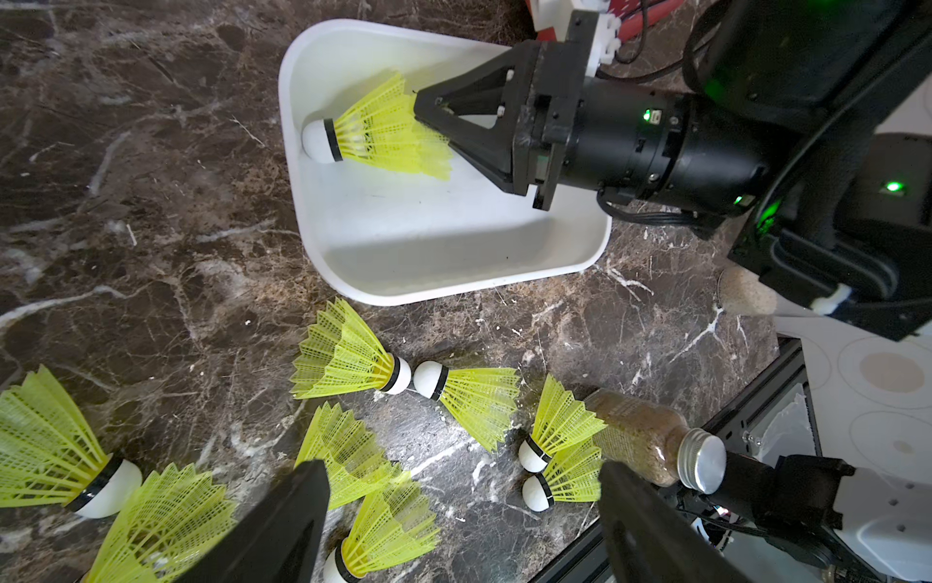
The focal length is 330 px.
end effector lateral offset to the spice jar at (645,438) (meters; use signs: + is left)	-0.156
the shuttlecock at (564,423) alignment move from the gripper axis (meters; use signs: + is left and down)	[-0.090, +0.135]
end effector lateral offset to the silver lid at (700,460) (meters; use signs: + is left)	-0.182
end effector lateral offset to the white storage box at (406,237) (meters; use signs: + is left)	+0.045
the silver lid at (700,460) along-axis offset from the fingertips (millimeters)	103
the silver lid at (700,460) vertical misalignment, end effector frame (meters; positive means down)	+0.130
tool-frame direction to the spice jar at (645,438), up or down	down
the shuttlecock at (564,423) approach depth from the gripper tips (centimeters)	14.0
